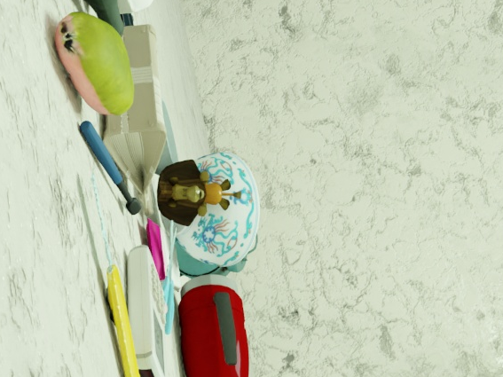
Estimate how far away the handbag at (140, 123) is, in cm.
90.7
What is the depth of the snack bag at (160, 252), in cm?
98.0
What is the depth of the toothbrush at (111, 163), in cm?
75.4
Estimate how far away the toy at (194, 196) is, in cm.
93.4
